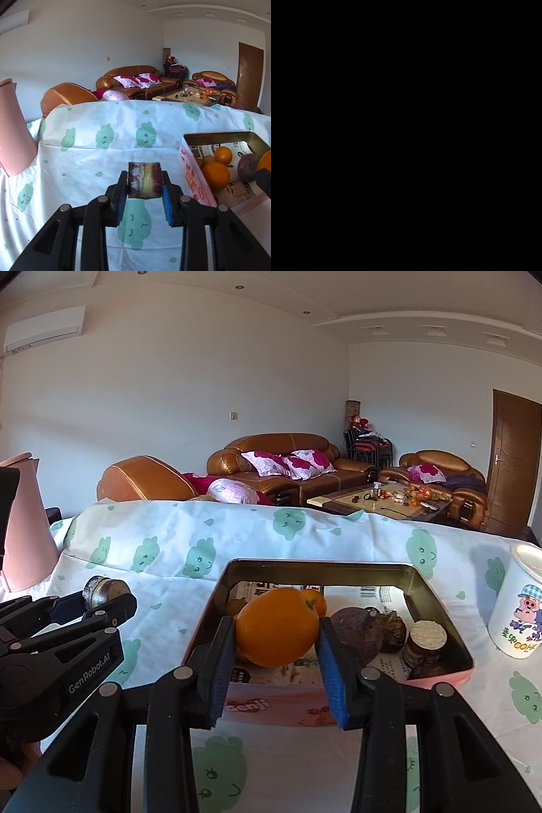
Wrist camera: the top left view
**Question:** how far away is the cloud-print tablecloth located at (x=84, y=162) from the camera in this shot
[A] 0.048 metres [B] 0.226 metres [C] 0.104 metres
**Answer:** [B]

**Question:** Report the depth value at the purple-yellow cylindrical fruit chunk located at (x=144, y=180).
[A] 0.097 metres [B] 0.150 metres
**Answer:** [A]

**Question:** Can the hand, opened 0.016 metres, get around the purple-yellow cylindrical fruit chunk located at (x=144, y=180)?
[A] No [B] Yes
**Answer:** [A]

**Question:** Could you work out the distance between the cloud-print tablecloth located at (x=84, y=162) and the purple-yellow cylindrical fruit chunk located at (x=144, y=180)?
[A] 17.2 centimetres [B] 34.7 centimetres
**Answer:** [A]

